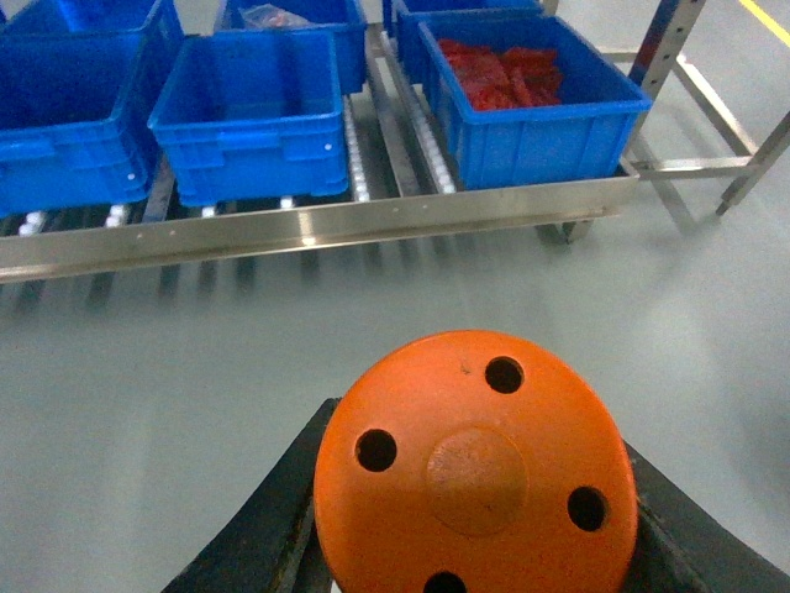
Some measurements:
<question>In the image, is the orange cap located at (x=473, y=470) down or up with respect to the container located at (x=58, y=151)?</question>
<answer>Down</answer>
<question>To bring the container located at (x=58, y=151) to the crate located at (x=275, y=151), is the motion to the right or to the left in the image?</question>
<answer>Right</answer>
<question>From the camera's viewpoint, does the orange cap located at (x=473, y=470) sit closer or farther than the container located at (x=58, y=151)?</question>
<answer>Closer</answer>
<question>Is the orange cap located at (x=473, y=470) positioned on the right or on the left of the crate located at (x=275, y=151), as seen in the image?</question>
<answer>Right</answer>
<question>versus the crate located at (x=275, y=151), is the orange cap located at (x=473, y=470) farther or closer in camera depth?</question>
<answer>Closer</answer>
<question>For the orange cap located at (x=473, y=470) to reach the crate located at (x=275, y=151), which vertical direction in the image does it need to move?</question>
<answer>Up</answer>
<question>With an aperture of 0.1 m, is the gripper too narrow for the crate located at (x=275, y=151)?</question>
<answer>Yes</answer>
